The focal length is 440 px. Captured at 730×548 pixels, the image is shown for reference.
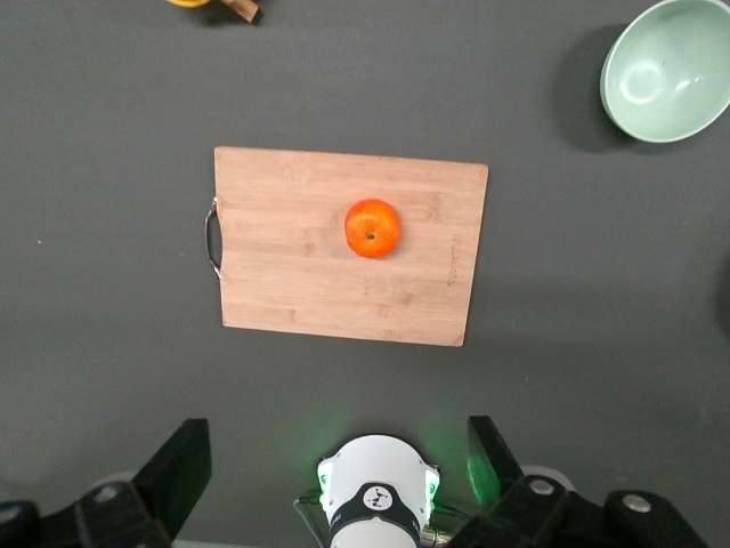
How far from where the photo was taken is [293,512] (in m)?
0.72

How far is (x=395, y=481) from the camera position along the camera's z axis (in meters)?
0.61

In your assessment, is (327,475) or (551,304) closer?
(551,304)

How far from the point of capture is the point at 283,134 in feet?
1.75

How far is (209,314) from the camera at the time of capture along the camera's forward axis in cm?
61.6

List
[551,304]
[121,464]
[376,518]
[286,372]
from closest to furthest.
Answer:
[376,518], [551,304], [286,372], [121,464]

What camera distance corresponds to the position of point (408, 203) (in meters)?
0.54

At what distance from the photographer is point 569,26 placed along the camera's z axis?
481 mm

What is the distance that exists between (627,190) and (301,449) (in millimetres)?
575

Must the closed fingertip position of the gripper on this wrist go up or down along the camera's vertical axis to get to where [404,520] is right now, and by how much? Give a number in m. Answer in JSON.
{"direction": "down", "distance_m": 0.245}

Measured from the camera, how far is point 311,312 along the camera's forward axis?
593 millimetres

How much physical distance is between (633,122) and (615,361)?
31.2cm

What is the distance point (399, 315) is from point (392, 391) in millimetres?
123

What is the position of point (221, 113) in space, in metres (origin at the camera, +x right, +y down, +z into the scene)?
(-0.177, -0.200, 0.532)

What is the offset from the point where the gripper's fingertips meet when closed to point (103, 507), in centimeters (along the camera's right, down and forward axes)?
(-5.1, -0.9, -6.3)

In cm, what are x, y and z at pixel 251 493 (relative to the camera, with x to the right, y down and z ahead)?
(-19.0, 34.8, 71.2)

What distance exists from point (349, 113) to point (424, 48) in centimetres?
11.1

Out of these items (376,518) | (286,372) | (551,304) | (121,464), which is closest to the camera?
(376,518)

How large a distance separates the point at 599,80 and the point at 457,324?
331 mm

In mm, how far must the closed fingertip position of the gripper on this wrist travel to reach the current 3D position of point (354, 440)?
533

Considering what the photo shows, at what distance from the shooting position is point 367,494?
572 mm

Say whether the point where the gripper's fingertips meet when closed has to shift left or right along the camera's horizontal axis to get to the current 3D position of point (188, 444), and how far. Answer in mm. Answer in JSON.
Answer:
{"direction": "left", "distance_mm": 45}

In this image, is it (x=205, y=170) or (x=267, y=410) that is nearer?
(x=205, y=170)

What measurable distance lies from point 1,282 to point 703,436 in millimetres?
1023

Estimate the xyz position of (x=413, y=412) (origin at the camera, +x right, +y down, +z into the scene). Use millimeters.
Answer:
(66, 195, 644)

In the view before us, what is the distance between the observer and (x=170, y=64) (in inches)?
20.39
